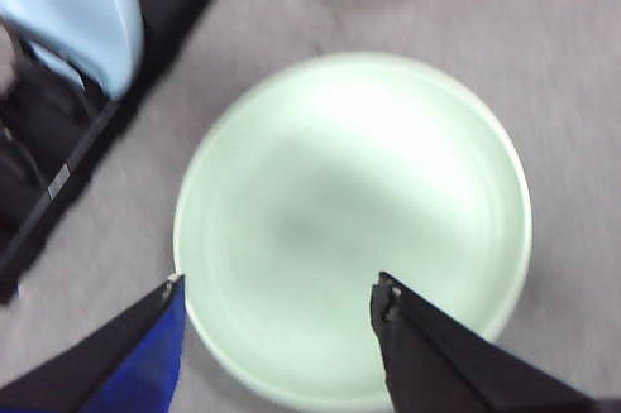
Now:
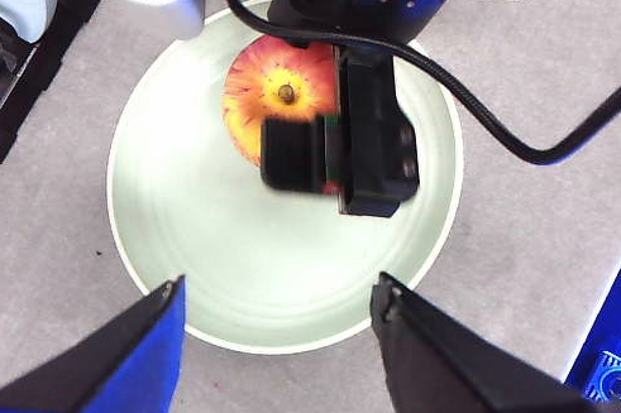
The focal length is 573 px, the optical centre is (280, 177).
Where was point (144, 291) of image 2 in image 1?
[203, 337]
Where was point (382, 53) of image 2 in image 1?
moved
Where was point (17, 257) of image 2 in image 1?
[83, 295]
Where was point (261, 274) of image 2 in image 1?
[318, 328]
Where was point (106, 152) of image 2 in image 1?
[174, 198]
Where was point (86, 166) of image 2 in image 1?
[154, 211]
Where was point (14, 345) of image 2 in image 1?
hidden
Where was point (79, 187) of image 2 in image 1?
[145, 231]
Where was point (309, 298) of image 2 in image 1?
[366, 356]
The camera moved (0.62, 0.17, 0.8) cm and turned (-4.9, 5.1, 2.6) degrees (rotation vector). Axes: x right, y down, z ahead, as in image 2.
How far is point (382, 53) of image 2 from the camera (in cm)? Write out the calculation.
Match in image 1: it moved, so can't triangulate
Depth by eye ≈ 21.5 cm
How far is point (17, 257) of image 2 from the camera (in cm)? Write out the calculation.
Match in image 1: (83, 295)
Lens distortion: small
Corrected for the turn = (83, 295) rotated by (4.9, -5.1, -2.6) degrees = (32, 258)
Disparity in x = 32 - 17 = 15 px
Pixels from centre = 32 - 280 = -248 px
Depth = (focal length × move right - pixels from centre × move ahead) / disparity = (573 × 0.62 - (-248) × 0.8) / 15 = (355.26 - (-198.4)) / 15 = 553.66 / 15 = 36.9 cm
